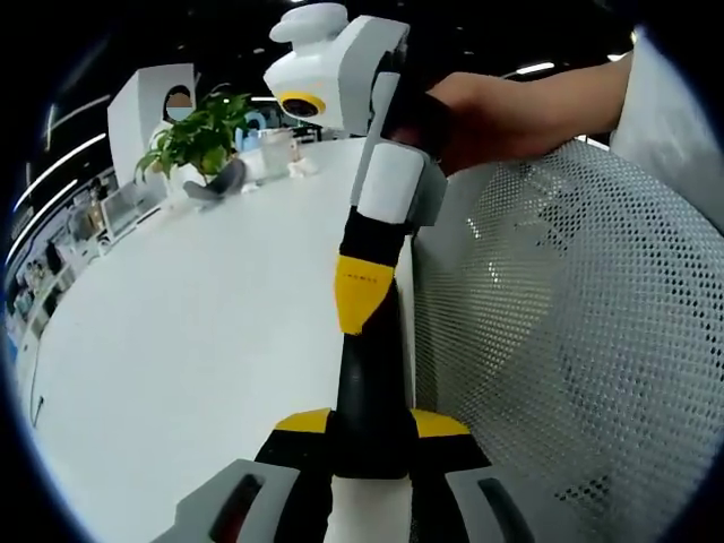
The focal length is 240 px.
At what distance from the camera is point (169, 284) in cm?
22.6

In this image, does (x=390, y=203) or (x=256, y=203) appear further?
(x=256, y=203)

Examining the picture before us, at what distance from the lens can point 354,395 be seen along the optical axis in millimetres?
107

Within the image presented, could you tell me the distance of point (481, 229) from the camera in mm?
164

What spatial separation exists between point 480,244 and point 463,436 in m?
0.132

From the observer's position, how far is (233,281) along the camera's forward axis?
0.726 feet

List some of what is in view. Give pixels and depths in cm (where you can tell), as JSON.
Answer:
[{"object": "green potted plant", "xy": [198, 130], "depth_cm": 36.0}, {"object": "white cabinet", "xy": [141, 102]}, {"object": "black remote control", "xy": [370, 380], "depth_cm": 11.2}, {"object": "white table", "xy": [204, 328], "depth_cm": 17.3}, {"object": "light sleeve", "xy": [668, 112]}]

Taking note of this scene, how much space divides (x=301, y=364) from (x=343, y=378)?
4.7 centimetres

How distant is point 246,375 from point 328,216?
0.241 m

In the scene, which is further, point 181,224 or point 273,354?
point 181,224

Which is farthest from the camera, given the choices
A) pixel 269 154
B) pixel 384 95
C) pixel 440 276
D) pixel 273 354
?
pixel 269 154

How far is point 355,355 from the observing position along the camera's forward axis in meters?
0.123

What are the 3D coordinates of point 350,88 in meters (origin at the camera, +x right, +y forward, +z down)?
(-0.011, 0.078, -0.090)

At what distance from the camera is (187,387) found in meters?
0.129

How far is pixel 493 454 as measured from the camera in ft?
0.317

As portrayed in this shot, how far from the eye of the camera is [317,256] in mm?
245

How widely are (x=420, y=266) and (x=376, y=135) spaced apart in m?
0.164

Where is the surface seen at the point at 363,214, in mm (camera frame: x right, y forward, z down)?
(-4, 87, -29)
